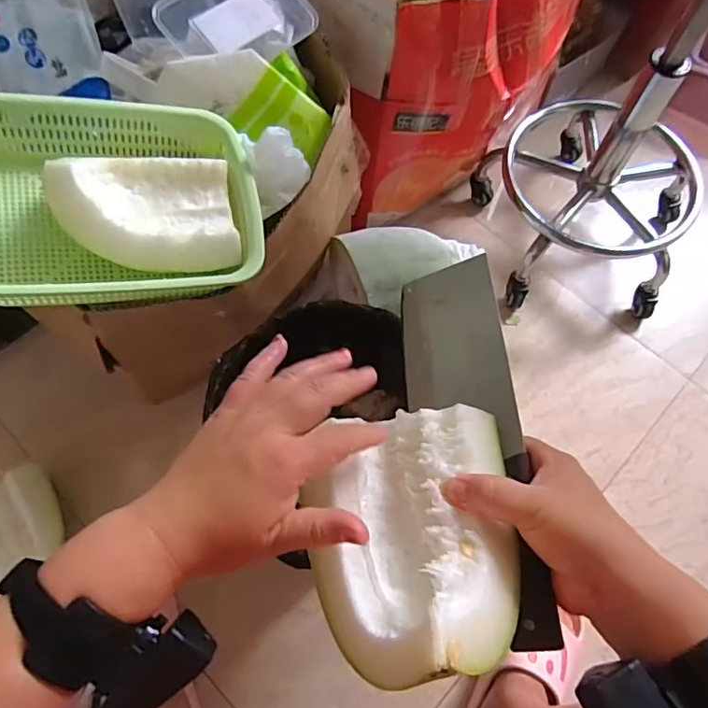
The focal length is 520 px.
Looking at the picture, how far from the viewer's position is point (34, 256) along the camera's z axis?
52.8cm

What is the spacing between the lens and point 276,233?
0.580 metres

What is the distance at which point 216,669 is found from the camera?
0.653 m

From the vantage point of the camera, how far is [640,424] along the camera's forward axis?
794 mm

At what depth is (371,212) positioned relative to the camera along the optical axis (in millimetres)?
881

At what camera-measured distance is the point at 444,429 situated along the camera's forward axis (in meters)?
0.350

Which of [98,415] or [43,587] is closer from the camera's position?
[43,587]

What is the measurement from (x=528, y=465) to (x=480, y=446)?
0.120ft

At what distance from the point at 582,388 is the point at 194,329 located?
0.594 metres

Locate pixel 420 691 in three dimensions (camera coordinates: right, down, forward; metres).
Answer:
(0.084, 0.425, 0.635)

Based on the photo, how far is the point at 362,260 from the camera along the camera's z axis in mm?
680

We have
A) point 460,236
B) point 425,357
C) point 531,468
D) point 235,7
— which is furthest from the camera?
point 460,236

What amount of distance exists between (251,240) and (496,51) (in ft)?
1.427

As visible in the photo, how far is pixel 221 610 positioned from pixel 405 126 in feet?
2.333

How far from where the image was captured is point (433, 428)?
13.86 inches

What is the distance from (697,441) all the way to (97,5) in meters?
1.028

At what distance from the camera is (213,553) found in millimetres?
277

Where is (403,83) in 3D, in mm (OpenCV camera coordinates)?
(66, -352, 696)

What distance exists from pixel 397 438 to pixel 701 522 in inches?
24.80

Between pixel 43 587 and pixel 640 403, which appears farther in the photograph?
pixel 640 403

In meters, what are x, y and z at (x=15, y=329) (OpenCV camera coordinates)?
(-0.547, -0.038, 0.853)

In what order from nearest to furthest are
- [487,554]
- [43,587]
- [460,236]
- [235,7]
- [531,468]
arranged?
[43,587], [487,554], [531,468], [235,7], [460,236]

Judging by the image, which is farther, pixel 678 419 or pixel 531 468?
pixel 678 419
